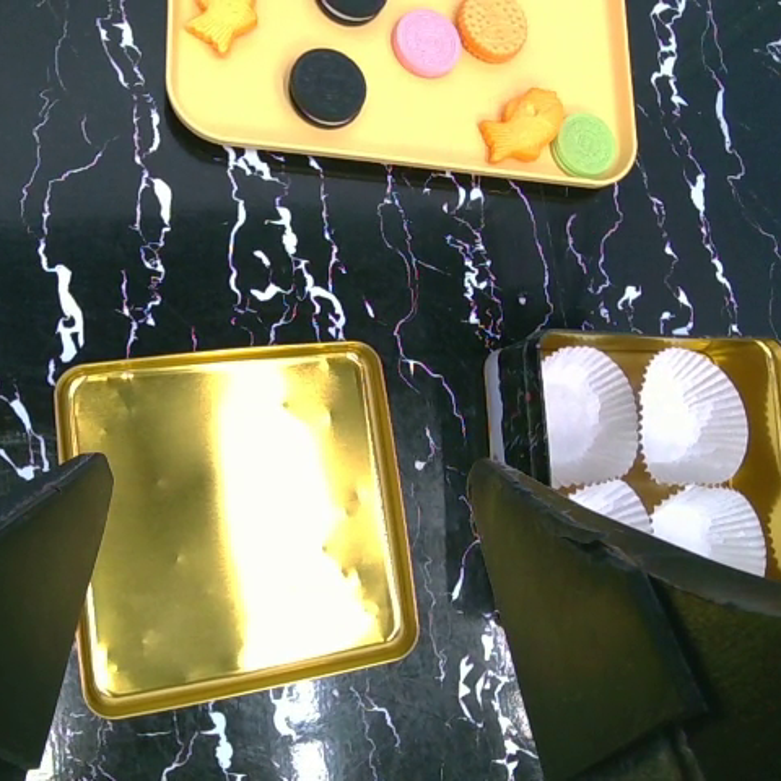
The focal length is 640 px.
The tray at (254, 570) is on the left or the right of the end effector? Left.
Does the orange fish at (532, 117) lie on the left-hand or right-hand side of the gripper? Right.
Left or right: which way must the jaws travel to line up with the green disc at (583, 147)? Right.
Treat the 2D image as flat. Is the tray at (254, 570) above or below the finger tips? Below.
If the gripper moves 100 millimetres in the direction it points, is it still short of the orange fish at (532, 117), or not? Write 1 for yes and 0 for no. 1
